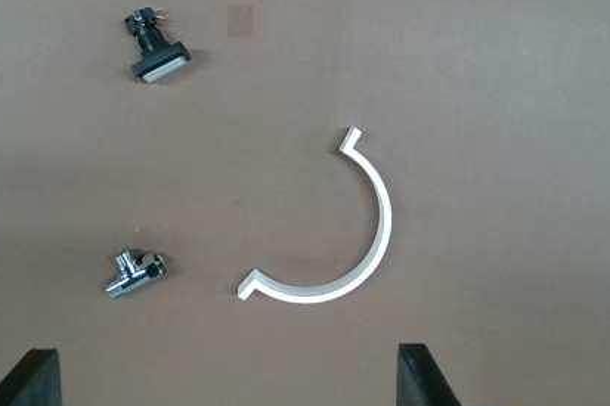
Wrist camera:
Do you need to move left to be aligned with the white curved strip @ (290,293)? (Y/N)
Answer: N.
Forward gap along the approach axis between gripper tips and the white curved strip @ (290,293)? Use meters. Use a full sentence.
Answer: Along the gripper's pointing direction, the white curved strip @ (290,293) lies ahead of the fingertips by 0.376 meters.
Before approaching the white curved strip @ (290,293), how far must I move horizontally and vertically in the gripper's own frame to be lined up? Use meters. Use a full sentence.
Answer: The alignment correction needed for the white curved strip @ (290,293) in the gripper's frame is 0.031 meters right and 0.114 meters down.
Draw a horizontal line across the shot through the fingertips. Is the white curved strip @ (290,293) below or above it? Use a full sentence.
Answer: In the shot, the white curved strip @ (290,293) is above the fingertips.
